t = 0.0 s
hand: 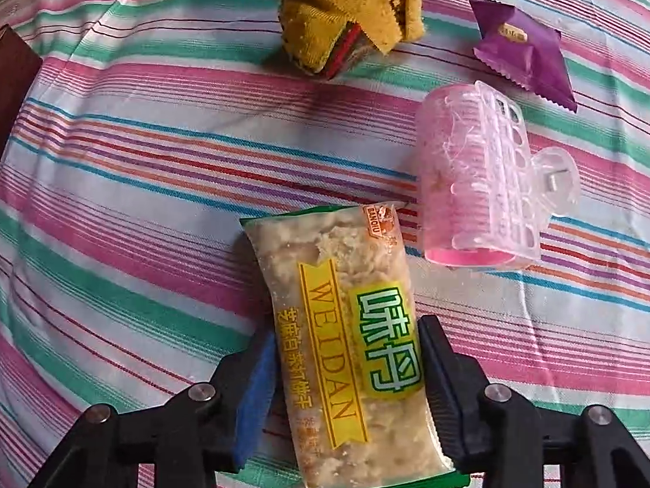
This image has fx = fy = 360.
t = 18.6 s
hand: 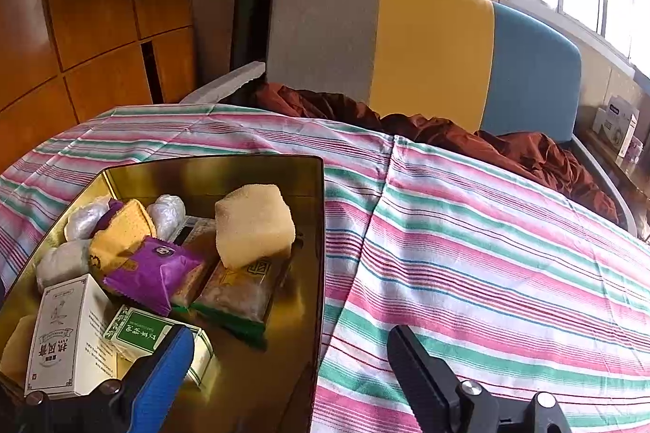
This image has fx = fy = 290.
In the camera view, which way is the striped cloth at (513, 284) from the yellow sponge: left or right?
Right.
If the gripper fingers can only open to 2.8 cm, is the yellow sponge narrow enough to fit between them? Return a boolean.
False
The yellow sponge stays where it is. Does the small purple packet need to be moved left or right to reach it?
Right.
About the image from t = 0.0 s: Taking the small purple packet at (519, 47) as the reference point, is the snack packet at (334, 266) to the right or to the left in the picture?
Left.
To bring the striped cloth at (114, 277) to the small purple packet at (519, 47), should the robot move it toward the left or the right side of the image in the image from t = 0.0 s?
Right.
